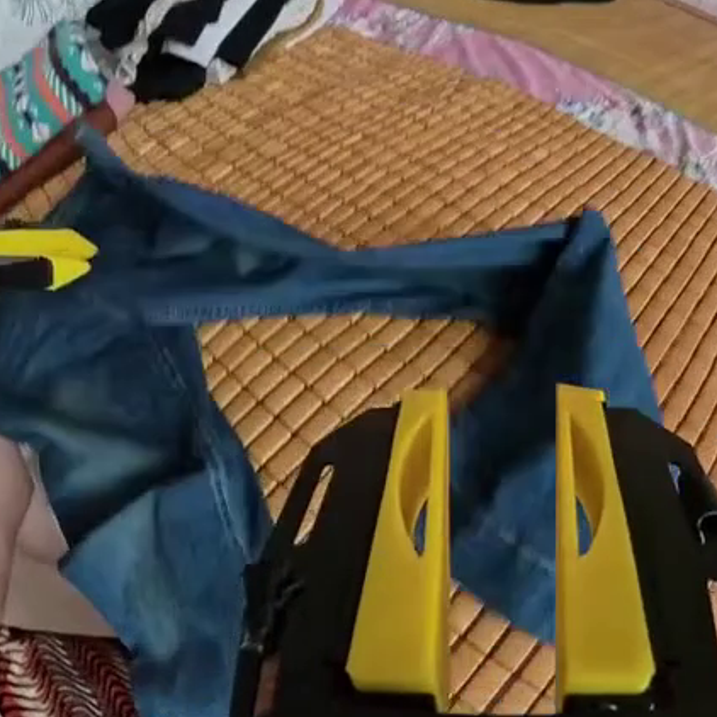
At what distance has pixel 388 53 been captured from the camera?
857 mm

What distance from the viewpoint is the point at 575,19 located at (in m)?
0.956

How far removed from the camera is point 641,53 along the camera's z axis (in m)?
0.832

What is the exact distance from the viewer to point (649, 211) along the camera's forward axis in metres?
0.519

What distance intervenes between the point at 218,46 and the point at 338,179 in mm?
434

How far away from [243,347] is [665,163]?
62.7cm

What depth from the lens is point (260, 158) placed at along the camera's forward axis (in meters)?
0.681

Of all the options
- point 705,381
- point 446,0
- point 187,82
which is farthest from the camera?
point 446,0

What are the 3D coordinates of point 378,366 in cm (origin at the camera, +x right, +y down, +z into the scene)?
(1.7, 0.7, 44.1)

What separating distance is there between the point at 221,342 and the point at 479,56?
2.485 ft

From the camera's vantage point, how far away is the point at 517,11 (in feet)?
3.265

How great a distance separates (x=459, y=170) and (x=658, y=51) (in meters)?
0.757

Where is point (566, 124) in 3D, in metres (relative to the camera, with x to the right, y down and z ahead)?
(0.302, -0.373, 0.651)

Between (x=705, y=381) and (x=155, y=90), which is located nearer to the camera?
(x=705, y=381)

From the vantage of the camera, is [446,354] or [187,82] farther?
[187,82]

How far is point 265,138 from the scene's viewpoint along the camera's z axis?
713 mm

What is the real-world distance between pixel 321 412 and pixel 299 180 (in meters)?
0.358

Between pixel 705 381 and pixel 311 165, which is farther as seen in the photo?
pixel 311 165

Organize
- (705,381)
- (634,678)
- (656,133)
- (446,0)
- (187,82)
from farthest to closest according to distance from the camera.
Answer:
(446,0)
(187,82)
(656,133)
(705,381)
(634,678)

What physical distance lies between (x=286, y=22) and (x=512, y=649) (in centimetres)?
111.4

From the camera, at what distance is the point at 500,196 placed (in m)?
0.561

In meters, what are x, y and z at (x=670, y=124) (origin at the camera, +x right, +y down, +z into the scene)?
(0.502, -0.419, 0.646)

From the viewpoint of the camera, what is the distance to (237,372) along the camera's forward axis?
0.457 m
